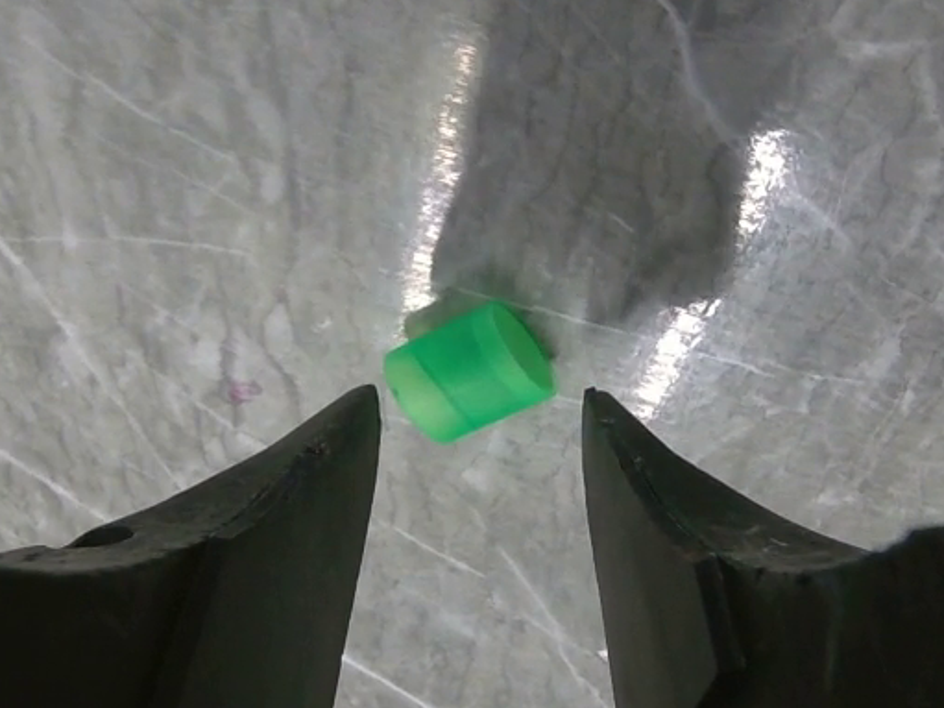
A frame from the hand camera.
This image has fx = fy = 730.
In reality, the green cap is 3.3 centimetres wide.
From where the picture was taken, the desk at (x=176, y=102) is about 15.1 centimetres away.
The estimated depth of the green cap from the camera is 15.7 centimetres.
